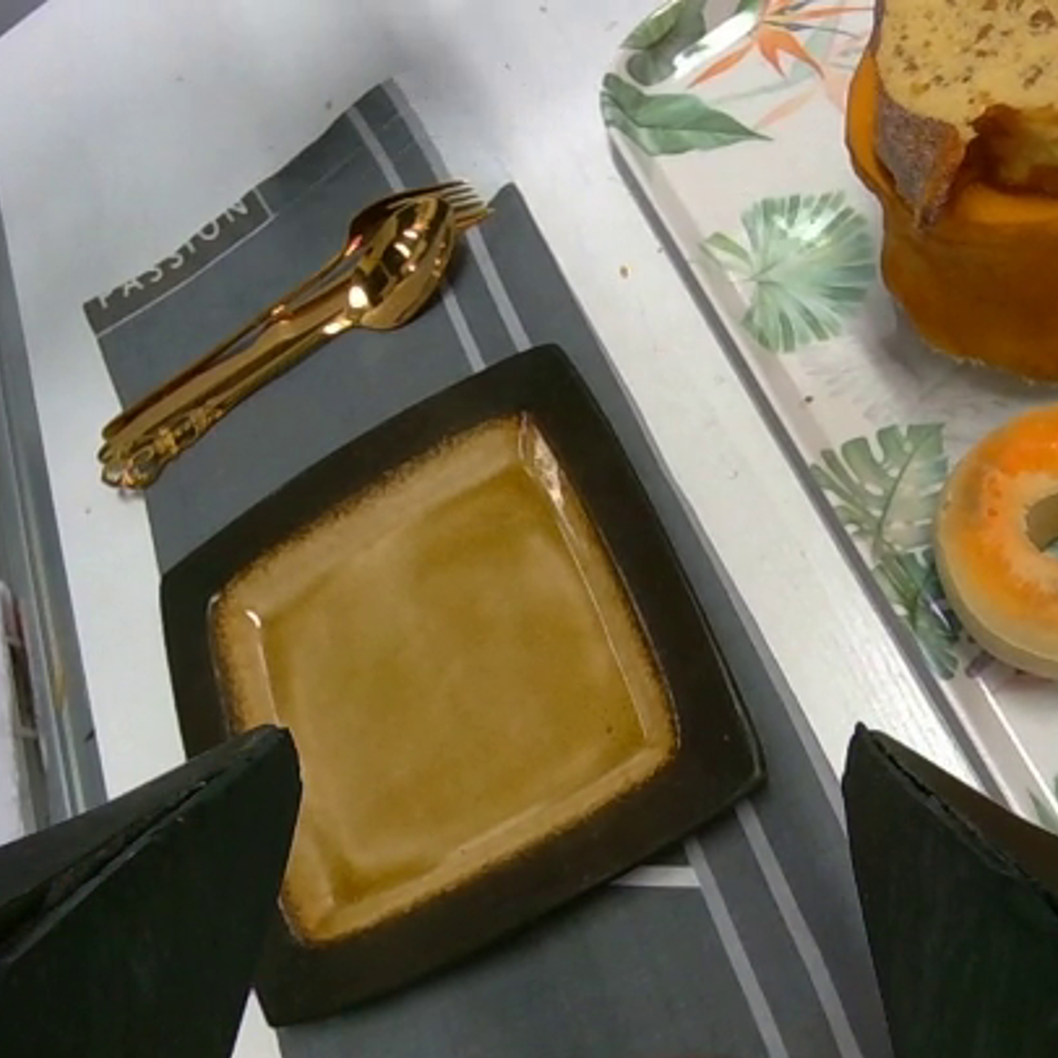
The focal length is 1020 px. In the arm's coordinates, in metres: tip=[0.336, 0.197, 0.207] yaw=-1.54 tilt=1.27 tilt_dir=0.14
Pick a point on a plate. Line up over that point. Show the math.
Plate: at (459, 605)
Going straight down, the gripper lands at: (786, 898)
Error right in the picture ≈ -0.117 m
Error up in the picture ≈ 0.110 m
Picture right, in the arm's axes = (cos(yaw), sin(yaw)) = (cos(-1.54), sin(-1.54)) = (0.031, -1.000)
Picture up, in the arm's axes = (-sin(yaw), cos(yaw)) = (1.000, 0.031)
Move = error right · picture right + error up · picture up = -0.117 · (0.031, -1.000) + 0.110 · (1.000, 0.031) = (0.106, 0.120) m
Target = tip + move = (0.336, 0.197) + (0.106, 0.120) = (0.442, 0.317) m
Length of the move = √(0.106² + 0.120²) = 0.160 m
Lined up before moving (within 0.02 m)? 0.160 ≥ 0.02, so no
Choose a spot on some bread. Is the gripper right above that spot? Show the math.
Bread: at (1048, 97)
Going straight down, the gripper lands at: (786, 898)
Error right in the picture ≈ 0.092 m
Error up in the picture ≈ 0.168 m
Picture right, in the arm's axes = (cos(yaw), sin(yaw)) = (cos(-1.54), sin(-1.54)) = (0.031, -1.000)
Picture up, in the arm's axes = (-sin(yaw), cos(yaw)) = (1.000, 0.031)
Move = error right · picture right + error up · picture up = 0.092 · (0.031, -1.000) + 0.168 · (1.000, 0.031) = (0.171, -0.087) m
Target = tip + move = (0.336, 0.197) + (0.171, -0.087) = (0.507, 0.110) m
Length of the move = √(0.171² + (-0.087)²) = 0.192 m
Lined up (within 0.02 m)? 0.192 ≥ 0.02, so no
